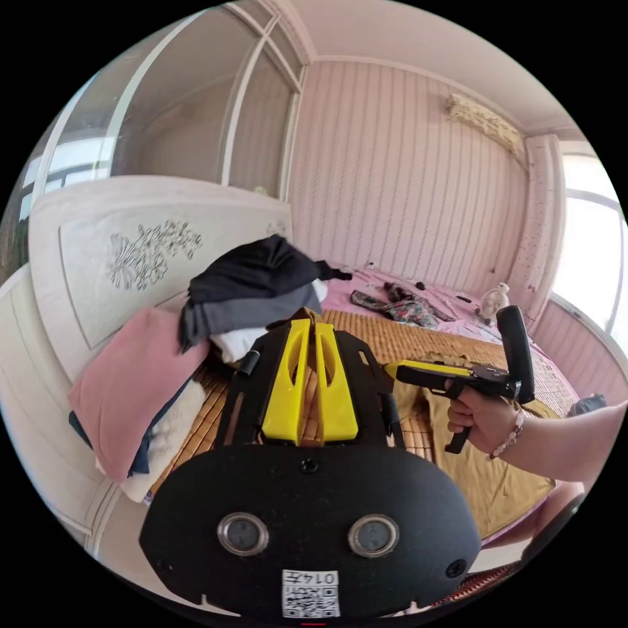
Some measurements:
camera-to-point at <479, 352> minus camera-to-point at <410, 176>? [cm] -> -58.2
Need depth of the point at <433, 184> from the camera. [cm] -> 117.5
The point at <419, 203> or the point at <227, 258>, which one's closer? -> point at <227, 258>
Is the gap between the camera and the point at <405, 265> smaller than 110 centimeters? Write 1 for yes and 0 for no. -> 0
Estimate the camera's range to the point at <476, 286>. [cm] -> 149.9
